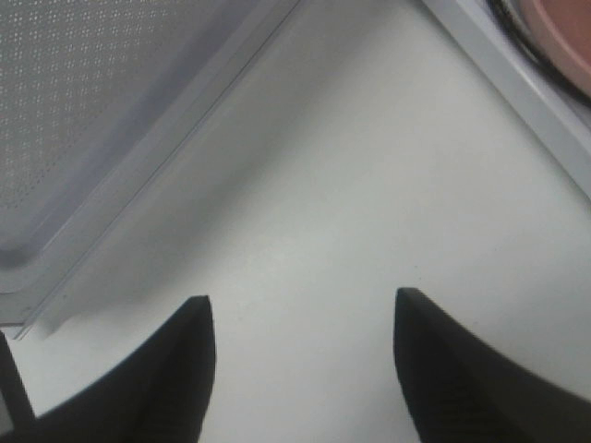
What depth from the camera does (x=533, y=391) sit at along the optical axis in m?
0.071

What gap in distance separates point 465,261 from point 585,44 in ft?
0.433

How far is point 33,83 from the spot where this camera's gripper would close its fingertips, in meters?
0.171

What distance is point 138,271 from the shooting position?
0.999ft

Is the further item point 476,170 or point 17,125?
point 476,170

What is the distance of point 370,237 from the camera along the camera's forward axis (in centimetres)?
28.9

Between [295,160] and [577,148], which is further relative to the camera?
[295,160]

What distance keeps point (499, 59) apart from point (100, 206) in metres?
0.247

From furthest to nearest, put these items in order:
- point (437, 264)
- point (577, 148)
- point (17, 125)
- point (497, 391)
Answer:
point (437, 264) → point (577, 148) → point (17, 125) → point (497, 391)

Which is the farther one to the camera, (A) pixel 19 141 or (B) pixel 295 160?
(B) pixel 295 160

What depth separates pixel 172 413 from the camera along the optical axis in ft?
0.279

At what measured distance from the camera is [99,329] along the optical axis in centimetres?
29.8

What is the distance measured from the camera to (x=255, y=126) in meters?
0.317

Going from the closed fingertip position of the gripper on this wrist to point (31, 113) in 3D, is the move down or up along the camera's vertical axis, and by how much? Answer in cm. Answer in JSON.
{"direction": "up", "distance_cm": 7.4}

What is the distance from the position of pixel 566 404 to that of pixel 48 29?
222 mm

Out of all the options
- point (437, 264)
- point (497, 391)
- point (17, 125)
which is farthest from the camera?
point (437, 264)

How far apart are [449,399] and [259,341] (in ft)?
0.707

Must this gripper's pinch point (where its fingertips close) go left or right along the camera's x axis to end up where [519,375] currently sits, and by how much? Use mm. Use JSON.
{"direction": "right", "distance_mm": 37}

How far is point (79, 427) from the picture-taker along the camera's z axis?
0.065 meters

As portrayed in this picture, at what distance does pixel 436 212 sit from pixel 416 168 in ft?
0.102

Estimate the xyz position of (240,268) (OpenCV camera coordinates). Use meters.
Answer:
(-0.036, 0.041, 0.296)

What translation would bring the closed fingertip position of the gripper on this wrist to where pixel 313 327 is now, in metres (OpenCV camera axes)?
(0.011, 0.044, 0.161)

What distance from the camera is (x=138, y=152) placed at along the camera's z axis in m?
0.272

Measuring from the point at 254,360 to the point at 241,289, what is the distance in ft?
0.143

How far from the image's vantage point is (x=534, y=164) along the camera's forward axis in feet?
0.941

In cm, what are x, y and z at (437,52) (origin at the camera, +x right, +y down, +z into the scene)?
(9.5, -10.2, 31.1)

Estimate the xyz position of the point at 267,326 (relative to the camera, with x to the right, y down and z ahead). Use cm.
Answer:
(-1.8, 7.6, 28.5)
